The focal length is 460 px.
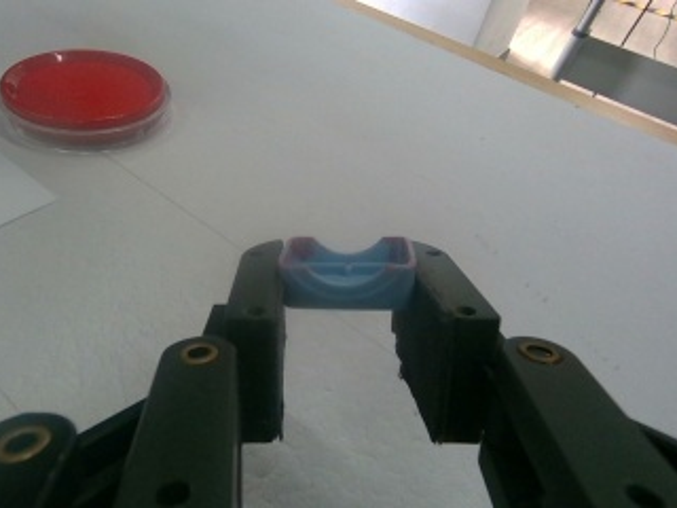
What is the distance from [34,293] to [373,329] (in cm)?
11.7

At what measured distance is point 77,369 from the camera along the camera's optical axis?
132mm

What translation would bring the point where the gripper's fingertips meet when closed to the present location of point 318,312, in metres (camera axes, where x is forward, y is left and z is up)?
(0.056, 0.007, -0.015)

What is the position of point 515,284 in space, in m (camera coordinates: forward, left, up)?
(0.204, -0.075, -0.013)

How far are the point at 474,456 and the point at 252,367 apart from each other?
107 mm

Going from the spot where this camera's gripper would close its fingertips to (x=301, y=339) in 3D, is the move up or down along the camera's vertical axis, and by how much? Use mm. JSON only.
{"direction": "down", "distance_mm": 23}

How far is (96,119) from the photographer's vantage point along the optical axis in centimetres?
19.6

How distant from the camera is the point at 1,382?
0.123m

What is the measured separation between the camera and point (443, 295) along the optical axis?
0.072 meters

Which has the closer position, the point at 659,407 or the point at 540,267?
the point at 659,407

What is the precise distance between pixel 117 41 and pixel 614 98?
1638 millimetres

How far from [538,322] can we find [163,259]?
149 mm

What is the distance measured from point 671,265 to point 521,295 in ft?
0.320

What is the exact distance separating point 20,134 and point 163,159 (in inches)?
2.61

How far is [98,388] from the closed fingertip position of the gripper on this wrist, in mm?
79

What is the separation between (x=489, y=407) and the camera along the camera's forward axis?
2.68 inches

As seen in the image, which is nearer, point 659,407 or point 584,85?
point 659,407

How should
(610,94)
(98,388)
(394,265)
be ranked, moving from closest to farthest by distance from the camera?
(394,265), (98,388), (610,94)

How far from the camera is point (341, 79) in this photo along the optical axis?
311 mm

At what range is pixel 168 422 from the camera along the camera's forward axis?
0.153ft

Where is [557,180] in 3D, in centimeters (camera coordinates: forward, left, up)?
(27.5, -12.5, 4.2)

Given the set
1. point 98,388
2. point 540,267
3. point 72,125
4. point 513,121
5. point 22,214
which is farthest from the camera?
point 513,121

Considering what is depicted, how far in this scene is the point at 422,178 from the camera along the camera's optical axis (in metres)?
0.246

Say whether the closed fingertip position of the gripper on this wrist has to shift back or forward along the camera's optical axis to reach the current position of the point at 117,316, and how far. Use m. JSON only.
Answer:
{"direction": "forward", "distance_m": 0.034}

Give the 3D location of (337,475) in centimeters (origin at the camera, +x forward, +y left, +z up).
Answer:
(12.9, 0.1, -6.2)

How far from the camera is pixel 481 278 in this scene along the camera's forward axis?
7.94 inches

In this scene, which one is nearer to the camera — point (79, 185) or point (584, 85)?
point (79, 185)
